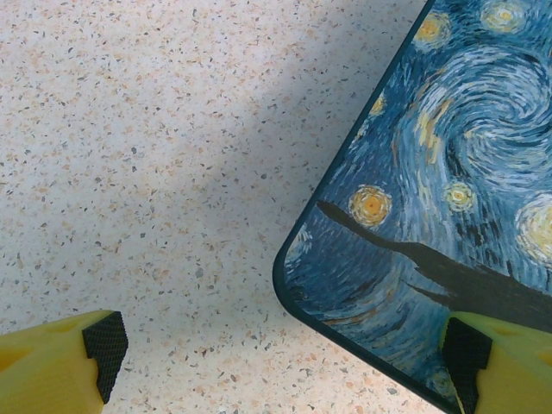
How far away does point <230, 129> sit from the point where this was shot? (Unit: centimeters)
19.8
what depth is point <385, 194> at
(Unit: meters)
0.103
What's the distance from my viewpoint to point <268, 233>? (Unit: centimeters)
18.0
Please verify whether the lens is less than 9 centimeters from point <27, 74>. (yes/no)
No
